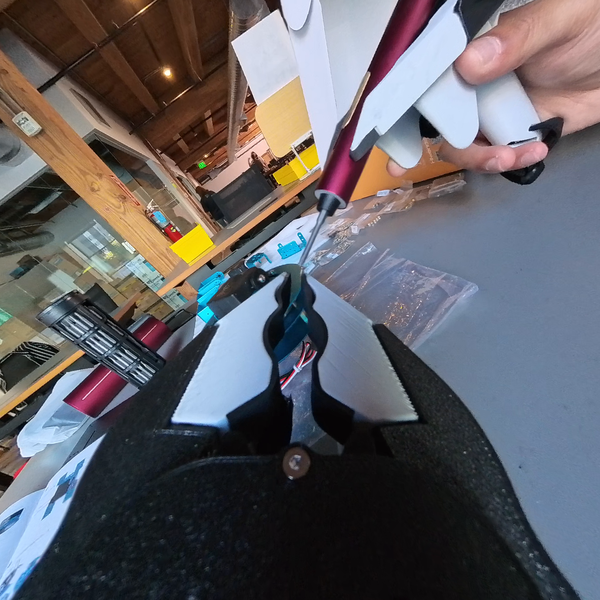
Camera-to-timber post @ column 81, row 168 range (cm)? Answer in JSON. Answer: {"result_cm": 206.3}
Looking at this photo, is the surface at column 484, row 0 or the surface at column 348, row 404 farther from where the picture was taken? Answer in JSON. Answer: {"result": "surface at column 484, row 0"}
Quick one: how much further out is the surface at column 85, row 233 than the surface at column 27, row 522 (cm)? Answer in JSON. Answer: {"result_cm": 333.8}
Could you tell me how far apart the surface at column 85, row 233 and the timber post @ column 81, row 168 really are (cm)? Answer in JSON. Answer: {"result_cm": 205.1}
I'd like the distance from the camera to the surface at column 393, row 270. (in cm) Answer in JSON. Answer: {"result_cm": 27.5}
